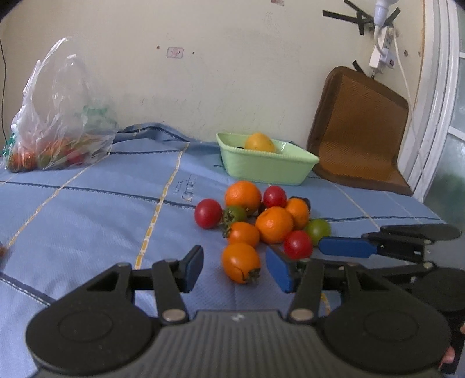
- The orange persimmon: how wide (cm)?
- about 3.0 cm
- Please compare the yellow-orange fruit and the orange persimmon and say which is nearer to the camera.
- the orange persimmon
